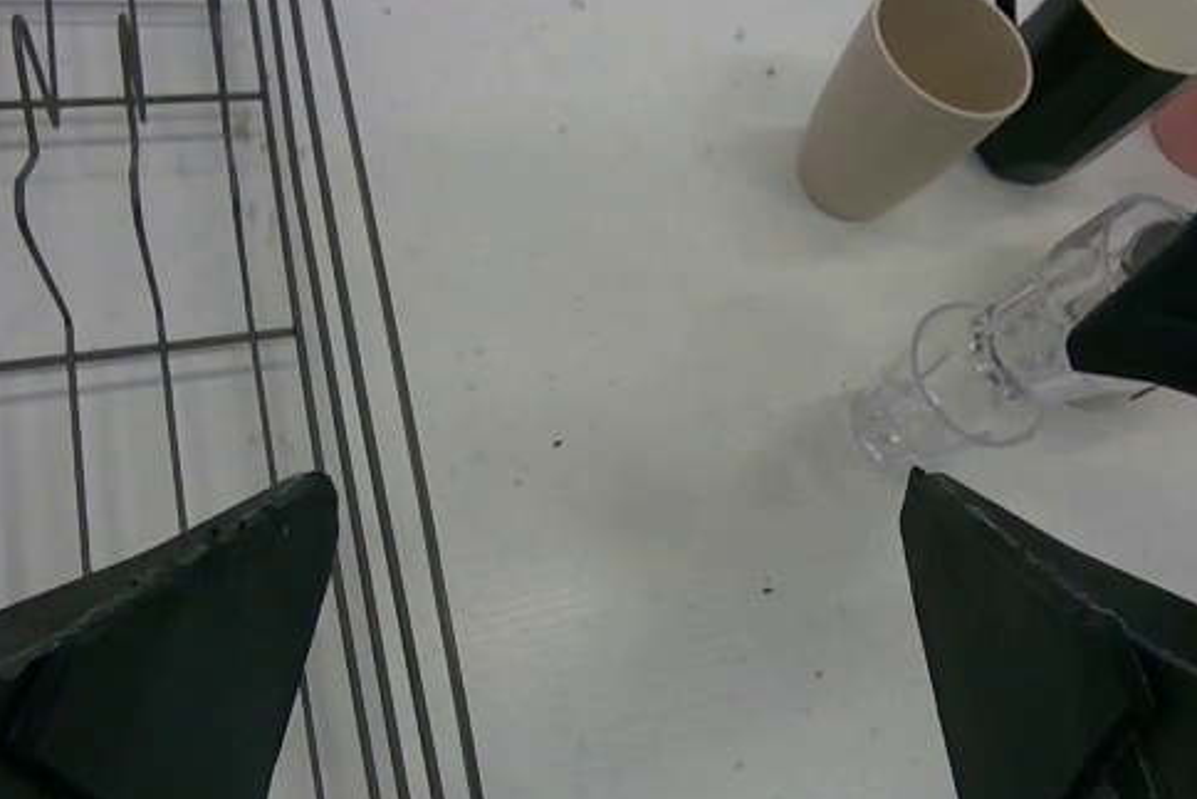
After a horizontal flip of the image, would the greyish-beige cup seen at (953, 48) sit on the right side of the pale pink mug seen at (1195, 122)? Yes.
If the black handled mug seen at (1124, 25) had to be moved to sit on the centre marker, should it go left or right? Left.
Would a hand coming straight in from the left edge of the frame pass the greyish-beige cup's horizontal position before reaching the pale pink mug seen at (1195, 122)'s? Yes.
